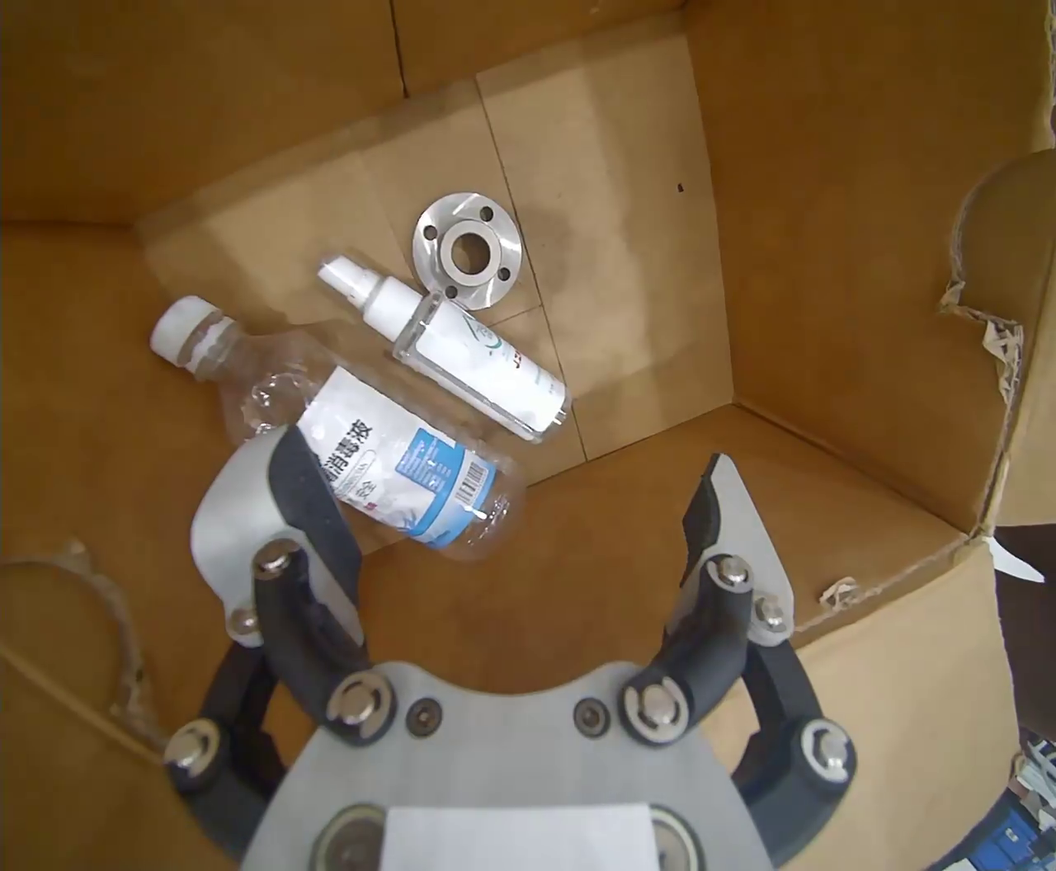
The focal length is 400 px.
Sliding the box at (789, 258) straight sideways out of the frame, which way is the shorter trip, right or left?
right

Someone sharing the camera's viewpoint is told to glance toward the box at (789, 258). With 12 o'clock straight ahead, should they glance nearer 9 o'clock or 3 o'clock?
3 o'clock

